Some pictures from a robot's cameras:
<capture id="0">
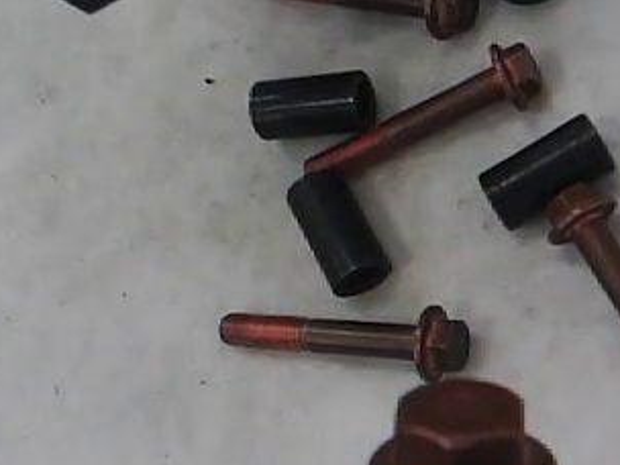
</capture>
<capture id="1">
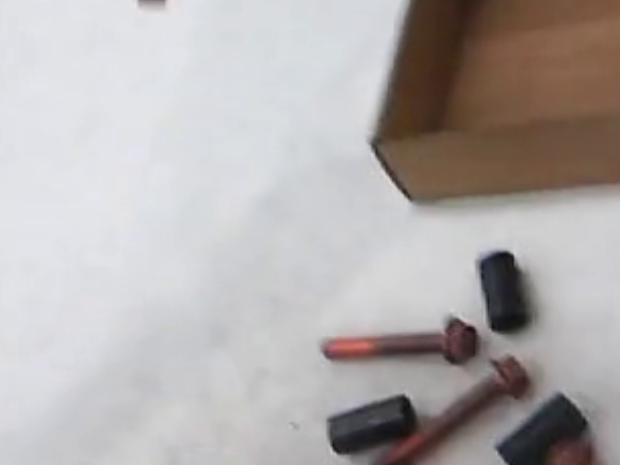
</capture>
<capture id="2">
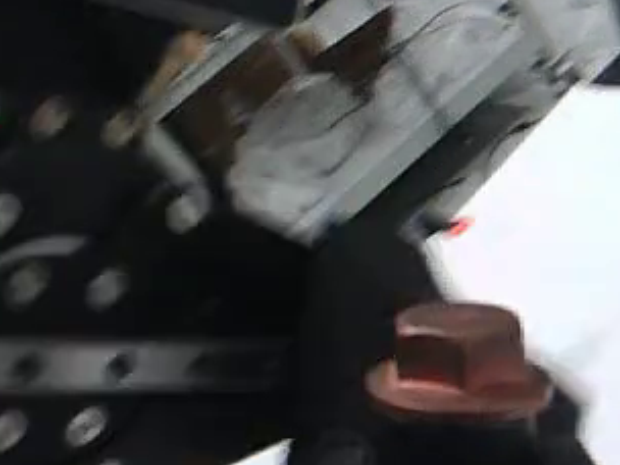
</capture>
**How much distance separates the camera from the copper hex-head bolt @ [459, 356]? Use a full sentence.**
The range from the camera to the copper hex-head bolt @ [459, 356] is 10.6cm.

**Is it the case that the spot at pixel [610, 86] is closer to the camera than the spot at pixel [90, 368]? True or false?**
False

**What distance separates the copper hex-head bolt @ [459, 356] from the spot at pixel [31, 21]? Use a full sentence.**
From the copper hex-head bolt @ [459, 356] to the spot at pixel [31, 21] it is 11.3cm.

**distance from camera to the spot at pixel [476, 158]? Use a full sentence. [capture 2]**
The estimated depth of the spot at pixel [476, 158] from the camera is 238.6cm.

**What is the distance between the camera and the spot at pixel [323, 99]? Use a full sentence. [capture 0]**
The distance between the lens and the spot at pixel [323, 99] is 29.2cm.

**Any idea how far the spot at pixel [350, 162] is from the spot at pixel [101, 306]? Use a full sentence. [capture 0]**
Measured point to point, the spot at pixel [350, 162] and the spot at pixel [101, 306] are 9.1cm apart.

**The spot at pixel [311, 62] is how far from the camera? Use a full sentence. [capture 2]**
The spot at pixel [311, 62] is at a depth of 264.2cm.

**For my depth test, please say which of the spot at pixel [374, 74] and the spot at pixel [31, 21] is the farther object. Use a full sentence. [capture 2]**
Out of the spot at pixel [374, 74] and the spot at pixel [31, 21], the one further from the camera is the spot at pixel [374, 74].

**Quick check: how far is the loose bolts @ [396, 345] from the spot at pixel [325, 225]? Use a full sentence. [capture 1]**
Going straight from the loose bolts @ [396, 345] to the spot at pixel [325, 225] covers 9.2cm.

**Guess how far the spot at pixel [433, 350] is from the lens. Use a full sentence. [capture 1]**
Measured from the camera, the spot at pixel [433, 350] is 42.4cm away.

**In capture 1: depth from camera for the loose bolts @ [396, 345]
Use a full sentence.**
In camera coordinates, the loose bolts @ [396, 345] has a depth of 43.3cm.

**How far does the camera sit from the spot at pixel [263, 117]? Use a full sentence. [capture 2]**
The spot at pixel [263, 117] sits 246.3cm from the camera.

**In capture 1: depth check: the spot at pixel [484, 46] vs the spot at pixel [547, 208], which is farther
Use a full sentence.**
Depth comparison of the spot at pixel [484, 46] and the spot at pixel [547, 208]: the farther is the spot at pixel [484, 46].

